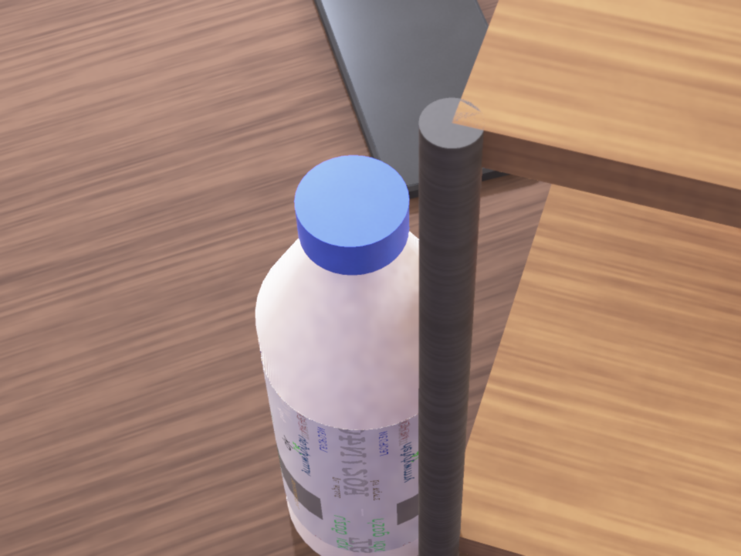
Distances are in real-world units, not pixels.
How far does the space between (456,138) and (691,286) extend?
17.8 centimetres

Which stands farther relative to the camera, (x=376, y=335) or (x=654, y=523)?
(x=376, y=335)

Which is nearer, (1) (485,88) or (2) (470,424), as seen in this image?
(1) (485,88)

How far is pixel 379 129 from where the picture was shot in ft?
1.975

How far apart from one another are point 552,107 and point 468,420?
0.327 m

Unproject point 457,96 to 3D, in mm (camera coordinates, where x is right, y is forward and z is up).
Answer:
(37, 611, 78)

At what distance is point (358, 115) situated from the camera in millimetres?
609

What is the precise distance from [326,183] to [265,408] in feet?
0.591

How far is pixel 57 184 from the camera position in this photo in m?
0.601

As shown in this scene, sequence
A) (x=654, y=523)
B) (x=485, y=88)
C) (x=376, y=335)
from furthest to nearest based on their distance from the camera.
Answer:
(x=376, y=335), (x=654, y=523), (x=485, y=88)

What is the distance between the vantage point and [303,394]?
1.332 feet

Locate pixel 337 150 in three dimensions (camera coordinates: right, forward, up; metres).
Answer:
(-0.014, 0.607, 0.054)

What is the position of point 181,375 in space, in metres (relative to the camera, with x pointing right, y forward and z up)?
(-0.073, 0.547, -0.038)

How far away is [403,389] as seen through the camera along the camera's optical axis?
40.1cm

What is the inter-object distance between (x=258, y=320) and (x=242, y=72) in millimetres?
244

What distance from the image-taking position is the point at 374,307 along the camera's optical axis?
1.265ft

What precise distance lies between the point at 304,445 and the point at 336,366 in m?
0.049

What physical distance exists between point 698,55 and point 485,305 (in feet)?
1.127

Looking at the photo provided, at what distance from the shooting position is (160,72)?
2.083ft

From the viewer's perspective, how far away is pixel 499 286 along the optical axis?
0.566m

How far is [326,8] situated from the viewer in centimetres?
64.3

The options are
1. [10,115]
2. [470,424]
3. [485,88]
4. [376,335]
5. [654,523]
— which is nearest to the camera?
[485,88]
